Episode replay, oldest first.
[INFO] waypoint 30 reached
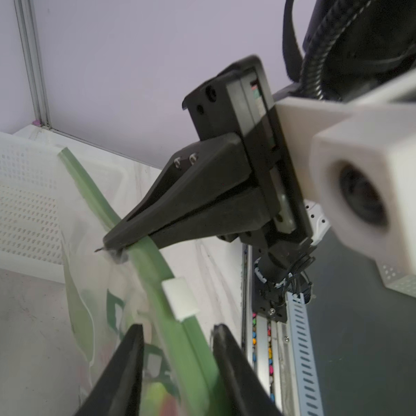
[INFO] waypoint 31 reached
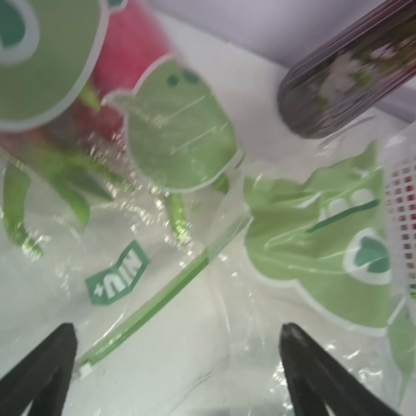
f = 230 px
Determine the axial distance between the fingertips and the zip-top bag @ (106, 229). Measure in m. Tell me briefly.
Around 0.133 m to go.
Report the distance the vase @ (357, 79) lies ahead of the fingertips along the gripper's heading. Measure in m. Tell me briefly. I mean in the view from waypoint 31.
0.217 m.
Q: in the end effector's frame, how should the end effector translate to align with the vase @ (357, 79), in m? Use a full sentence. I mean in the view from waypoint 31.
Move the gripper 0.189 m to the right and 0.088 m up.
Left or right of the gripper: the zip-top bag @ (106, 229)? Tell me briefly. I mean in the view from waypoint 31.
Left!
